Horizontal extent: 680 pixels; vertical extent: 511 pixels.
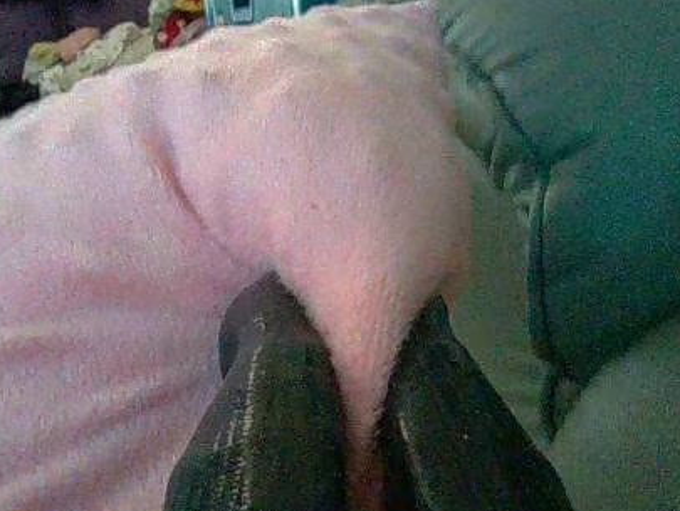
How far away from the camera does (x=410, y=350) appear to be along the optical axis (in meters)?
0.073

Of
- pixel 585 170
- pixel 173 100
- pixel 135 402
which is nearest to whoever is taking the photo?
pixel 135 402

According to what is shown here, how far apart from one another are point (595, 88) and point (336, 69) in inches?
5.74

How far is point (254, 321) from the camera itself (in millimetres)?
78

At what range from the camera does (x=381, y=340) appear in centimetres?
7.4

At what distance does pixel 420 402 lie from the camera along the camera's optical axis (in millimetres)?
67

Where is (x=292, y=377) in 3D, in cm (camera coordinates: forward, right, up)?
(6.9, -0.5, -1.2)

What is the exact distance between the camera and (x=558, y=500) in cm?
6.5

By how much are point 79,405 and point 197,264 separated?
0.094ft

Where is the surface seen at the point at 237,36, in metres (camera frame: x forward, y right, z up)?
(0.141, -0.021, 0.045)

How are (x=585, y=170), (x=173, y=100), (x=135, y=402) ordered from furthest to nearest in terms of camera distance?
(x=585, y=170), (x=173, y=100), (x=135, y=402)

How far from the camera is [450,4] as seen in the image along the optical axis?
297mm

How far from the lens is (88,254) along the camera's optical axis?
4.38 inches

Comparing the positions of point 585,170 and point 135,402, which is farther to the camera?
point 585,170

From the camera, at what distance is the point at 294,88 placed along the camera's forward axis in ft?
0.351

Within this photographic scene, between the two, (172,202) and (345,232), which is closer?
(345,232)

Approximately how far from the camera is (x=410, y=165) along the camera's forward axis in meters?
0.093

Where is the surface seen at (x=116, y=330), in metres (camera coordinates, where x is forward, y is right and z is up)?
(0.104, -0.035, -0.012)

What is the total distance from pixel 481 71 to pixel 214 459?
23.9cm

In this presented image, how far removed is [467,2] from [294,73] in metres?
0.196

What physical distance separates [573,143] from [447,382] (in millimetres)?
193

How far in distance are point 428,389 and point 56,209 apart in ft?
0.268
